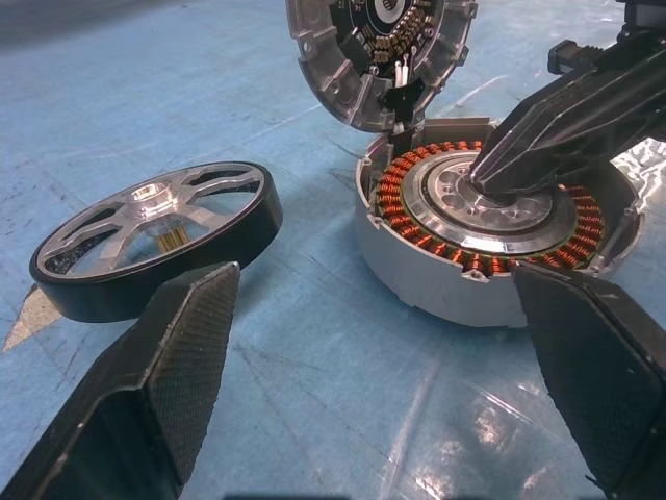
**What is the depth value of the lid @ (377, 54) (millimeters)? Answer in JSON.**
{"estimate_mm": 149}

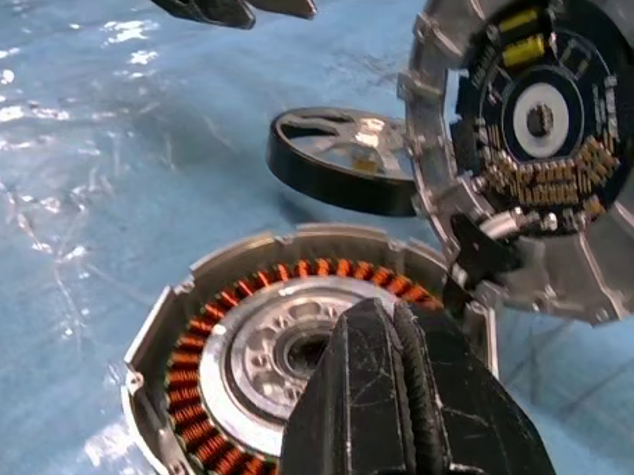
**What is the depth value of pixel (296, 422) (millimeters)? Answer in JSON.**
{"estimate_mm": 68}

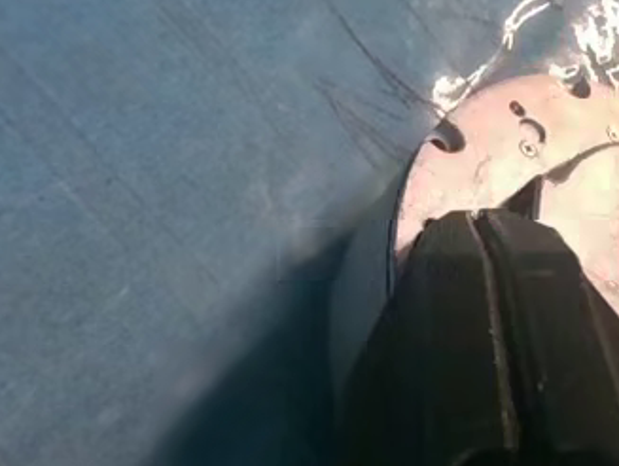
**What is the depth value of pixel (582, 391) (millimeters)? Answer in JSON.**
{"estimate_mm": 63}

